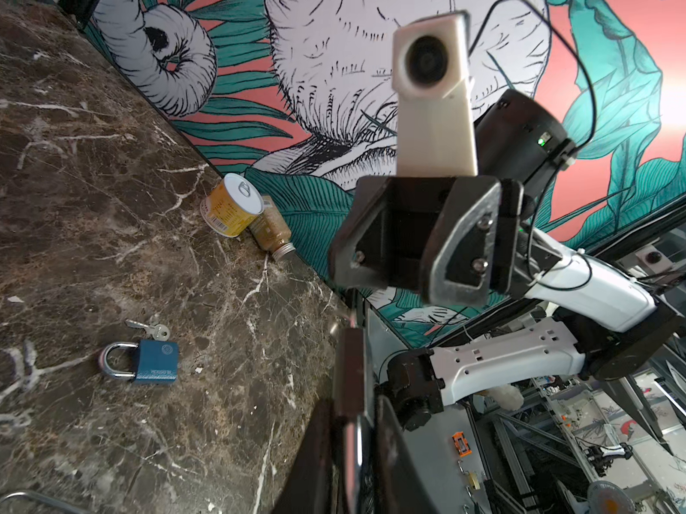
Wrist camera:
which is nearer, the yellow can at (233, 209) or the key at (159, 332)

The key.

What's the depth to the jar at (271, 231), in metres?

About 0.508 m.

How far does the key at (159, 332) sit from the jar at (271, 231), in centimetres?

About 23.8 cm.

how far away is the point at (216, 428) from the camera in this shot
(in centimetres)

About 30.4 cm.

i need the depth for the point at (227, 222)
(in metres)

About 0.451 m.

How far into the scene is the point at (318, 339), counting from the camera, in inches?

About 20.4 in.

